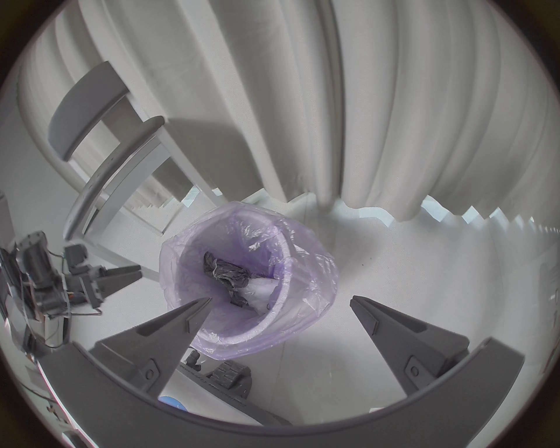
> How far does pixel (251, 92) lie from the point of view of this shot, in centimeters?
24.4cm.
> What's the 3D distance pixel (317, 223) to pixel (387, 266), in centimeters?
25.7cm.
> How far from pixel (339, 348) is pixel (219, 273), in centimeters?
35.4cm.
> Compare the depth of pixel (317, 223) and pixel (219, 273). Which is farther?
Pixel (317, 223).
